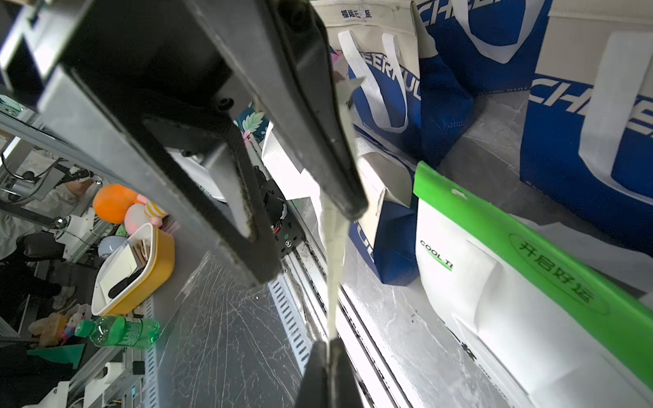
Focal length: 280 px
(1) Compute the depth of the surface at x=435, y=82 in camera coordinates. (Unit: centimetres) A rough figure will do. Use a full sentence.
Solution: The surface at x=435, y=82 has a depth from the camera of 39cm.
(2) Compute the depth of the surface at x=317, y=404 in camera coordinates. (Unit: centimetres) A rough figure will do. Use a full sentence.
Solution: The surface at x=317, y=404 has a depth from the camera of 7cm.
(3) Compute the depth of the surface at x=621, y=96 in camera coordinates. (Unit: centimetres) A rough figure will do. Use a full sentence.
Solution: The surface at x=621, y=96 has a depth from the camera of 22cm.
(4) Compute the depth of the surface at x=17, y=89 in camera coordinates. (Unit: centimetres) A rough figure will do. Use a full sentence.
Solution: The surface at x=17, y=89 has a depth from the camera of 8cm.
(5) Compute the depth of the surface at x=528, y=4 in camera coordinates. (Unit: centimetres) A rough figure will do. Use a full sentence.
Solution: The surface at x=528, y=4 has a depth from the camera of 34cm.
